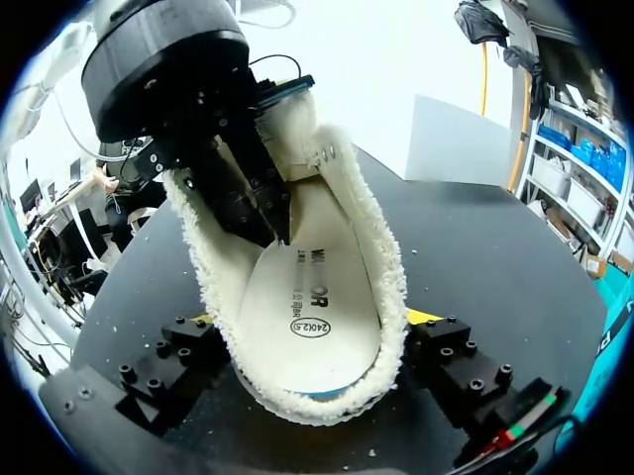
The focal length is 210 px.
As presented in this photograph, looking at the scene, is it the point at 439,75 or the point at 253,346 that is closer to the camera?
the point at 253,346

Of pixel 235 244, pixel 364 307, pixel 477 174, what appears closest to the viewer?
pixel 364 307

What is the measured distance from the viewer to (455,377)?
43 millimetres

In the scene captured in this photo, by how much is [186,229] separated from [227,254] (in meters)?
0.030

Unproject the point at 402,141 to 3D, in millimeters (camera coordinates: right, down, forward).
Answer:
(131, -148, 282)

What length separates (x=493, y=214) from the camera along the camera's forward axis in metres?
0.230

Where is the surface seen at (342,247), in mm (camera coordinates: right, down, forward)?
(16, 8, 140)

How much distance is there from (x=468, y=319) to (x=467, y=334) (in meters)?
0.070

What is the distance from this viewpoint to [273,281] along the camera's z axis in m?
0.116

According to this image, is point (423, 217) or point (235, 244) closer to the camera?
point (235, 244)

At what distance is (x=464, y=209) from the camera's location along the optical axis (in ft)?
0.772

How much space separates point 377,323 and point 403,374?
4.1cm

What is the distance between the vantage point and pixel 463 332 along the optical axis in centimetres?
6.1

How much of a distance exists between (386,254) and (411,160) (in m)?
0.270

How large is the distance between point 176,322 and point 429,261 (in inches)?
7.11

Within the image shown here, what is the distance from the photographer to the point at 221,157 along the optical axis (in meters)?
0.112

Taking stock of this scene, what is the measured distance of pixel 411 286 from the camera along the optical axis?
0.459 ft

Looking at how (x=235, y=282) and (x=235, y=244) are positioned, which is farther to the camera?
(x=235, y=244)

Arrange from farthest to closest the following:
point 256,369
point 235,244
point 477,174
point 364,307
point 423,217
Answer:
point 477,174 > point 423,217 > point 235,244 > point 364,307 > point 256,369

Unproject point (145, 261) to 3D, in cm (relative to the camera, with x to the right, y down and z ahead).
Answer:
(-17.5, 2.6, 15.5)

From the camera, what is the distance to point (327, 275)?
4.66 inches

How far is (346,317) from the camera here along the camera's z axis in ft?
0.298

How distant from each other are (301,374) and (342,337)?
24 mm
